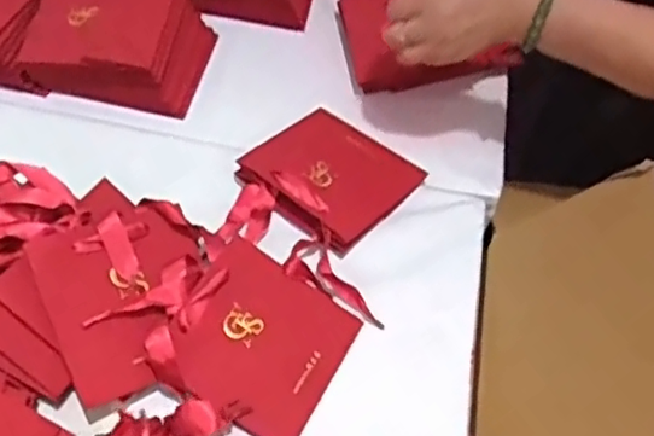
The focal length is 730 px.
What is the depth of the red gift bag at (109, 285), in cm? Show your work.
Edges: (93, 222), (153, 384)
Actual size ≈ 14.3 cm
Apparent size = sqrt((153 - 93)^2 + (384 - 222)^2) = 173 px
Distance from the camera = focal length * actual size / apparent size = 730 * 14.3 / 173 = 60.3 cm
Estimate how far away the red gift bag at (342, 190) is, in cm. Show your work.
Edges: (236, 173), (426, 175)
Actual size ≈ 19.1 cm
Apparent size = sqrt((426 - 236)^2 + (175 - 173)^2) = 190 px
Distance from the camera = focal length * actual size / apparent size = 730 * 19.1 / 190 = 73.4 cm
